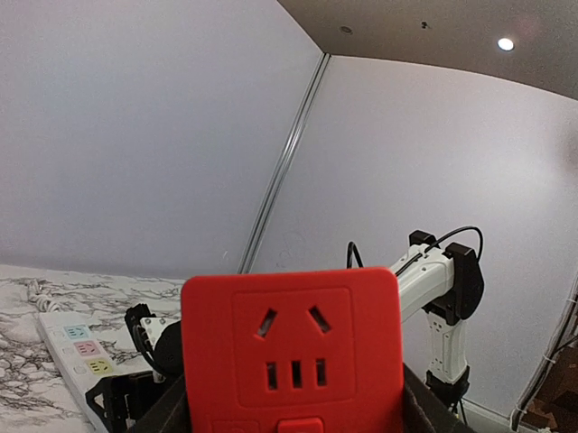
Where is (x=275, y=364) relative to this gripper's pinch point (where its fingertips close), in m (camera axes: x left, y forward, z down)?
(0.006, -0.019, -0.016)

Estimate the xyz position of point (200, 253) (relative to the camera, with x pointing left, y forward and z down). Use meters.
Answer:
(0.303, 0.944, 0.099)

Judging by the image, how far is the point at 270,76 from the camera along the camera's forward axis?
934 mm

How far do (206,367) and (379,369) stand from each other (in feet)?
0.15

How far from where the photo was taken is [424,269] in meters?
0.33

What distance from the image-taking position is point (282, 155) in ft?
3.62

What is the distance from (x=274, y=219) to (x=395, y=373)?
1.03m

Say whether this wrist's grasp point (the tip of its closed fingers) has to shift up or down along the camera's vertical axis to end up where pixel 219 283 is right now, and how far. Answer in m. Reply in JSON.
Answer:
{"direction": "up", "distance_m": 0.037}

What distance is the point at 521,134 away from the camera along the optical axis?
2.259ft

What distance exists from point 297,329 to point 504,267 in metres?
0.82

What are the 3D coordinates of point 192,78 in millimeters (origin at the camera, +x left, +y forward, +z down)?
(273, 726, -386)

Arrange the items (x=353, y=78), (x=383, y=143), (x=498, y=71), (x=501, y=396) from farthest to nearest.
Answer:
(x=498, y=71) > (x=353, y=78) > (x=383, y=143) > (x=501, y=396)

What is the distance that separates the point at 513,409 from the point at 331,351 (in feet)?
2.95

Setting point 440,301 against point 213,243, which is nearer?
point 440,301

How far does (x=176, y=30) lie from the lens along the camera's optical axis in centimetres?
63.2

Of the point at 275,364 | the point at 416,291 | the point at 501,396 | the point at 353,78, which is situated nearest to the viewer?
the point at 275,364

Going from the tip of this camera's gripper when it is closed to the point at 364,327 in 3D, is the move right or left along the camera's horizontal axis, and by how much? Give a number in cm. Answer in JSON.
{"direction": "right", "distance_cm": 1.8}

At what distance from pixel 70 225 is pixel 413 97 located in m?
1.05

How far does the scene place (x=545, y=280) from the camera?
604 mm

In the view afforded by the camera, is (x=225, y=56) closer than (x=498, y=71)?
Yes

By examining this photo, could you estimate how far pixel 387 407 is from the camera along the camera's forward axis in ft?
0.24

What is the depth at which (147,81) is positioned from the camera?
631 mm

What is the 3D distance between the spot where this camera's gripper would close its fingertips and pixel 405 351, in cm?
80.3

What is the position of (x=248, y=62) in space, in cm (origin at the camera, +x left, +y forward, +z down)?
(14.1, 84.6, -49.3)

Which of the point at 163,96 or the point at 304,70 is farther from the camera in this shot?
the point at 304,70

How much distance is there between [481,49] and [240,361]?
6.803 ft

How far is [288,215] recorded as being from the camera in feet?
3.51
